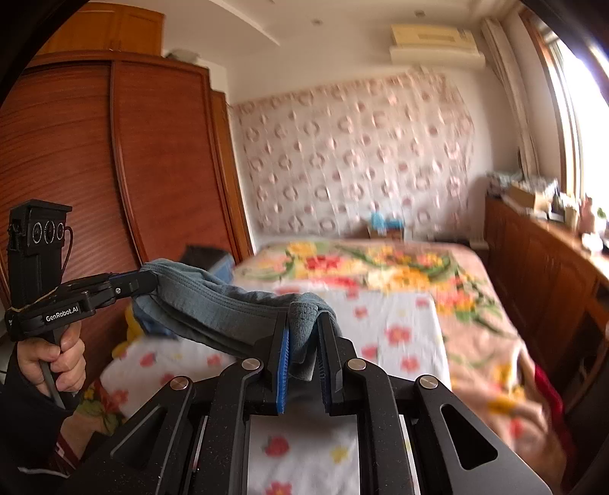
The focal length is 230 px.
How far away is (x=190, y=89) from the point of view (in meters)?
1.016

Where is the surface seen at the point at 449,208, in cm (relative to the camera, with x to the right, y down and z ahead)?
(130.4, -46.4, 178.9)

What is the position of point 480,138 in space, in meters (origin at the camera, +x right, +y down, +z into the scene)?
(1.546, -1.063, 1.433)

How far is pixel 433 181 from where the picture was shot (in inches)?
69.05

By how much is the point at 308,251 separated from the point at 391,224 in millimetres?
849

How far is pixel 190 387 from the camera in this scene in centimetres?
6.6

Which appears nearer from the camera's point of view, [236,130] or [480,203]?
[480,203]

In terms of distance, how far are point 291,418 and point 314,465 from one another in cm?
9.0

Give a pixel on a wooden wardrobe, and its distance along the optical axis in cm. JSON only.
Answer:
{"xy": [114, 171], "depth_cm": 72.7}

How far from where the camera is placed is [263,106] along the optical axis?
195.4 cm

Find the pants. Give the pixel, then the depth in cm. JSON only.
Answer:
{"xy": [213, 305], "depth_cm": 15.2}

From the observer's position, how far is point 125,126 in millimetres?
705

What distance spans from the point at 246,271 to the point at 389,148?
1.543 meters

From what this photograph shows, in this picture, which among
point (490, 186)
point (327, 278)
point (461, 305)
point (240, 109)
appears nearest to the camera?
point (461, 305)

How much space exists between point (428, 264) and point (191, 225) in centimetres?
131.5

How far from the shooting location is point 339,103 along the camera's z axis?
68.65 inches

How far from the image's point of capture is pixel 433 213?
186.9 cm

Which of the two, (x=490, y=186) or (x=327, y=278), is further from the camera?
(x=490, y=186)

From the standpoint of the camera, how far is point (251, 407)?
0.220 ft
